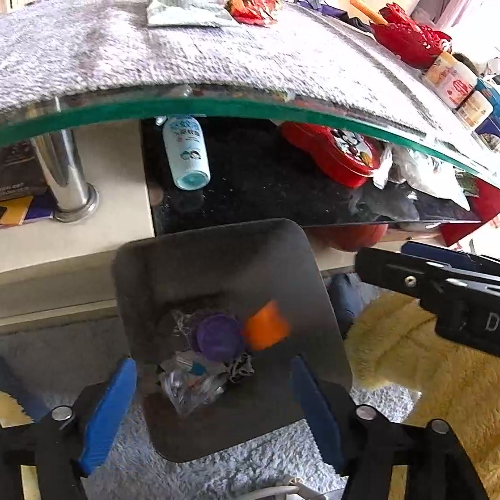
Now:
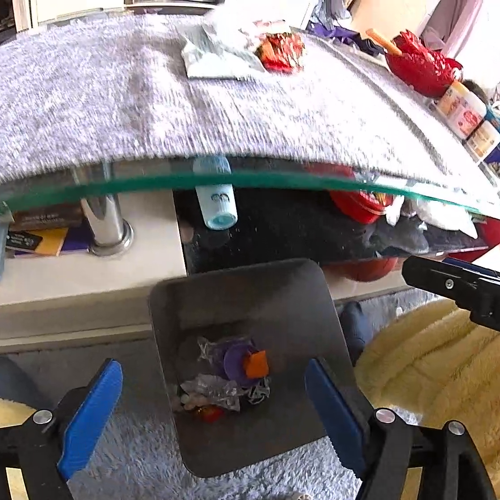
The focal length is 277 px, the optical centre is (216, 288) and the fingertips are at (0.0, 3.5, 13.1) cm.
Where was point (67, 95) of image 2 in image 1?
[24, 53]
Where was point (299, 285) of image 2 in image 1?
[280, 248]
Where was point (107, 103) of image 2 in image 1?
[60, 54]
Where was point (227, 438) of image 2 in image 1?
[210, 420]
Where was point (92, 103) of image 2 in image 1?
[46, 55]
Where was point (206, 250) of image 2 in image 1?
[177, 213]
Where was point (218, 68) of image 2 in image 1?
[181, 17]
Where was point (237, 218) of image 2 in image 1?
[210, 177]
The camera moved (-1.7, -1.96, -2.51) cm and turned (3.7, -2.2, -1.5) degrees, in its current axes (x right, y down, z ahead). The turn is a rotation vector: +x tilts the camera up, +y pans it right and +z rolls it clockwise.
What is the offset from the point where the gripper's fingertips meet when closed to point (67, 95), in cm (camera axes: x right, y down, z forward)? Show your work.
In image 1: (24, 53)
Lens distortion: too large to triangulate
Depth ≈ 14.0 cm
Right of the camera ≈ -10.7 cm
Down from the camera ≈ -13.8 cm
From the fingertips = (right, down, depth) - fingertips = (-10.7, -13.8, 14.0) - (0.0, 3.5, 13.1) = (-10.7, -17.3, 0.9) cm
Would closing now pinch that exact spot? no
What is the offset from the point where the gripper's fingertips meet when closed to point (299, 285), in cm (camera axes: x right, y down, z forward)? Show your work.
In image 1: (280, 248)
Lens distortion: too large to triangulate
Depth ≈ 28.7 cm
Right of the camera ≈ 8.9 cm
Down from the camera ≈ -0.3 cm
From the fingertips = (right, down, depth) - fingertips = (8.9, -0.3, 28.7) - (0.0, 3.5, 13.1) = (8.9, -3.8, 15.6) cm
Would closing now pinch that exact spot? no
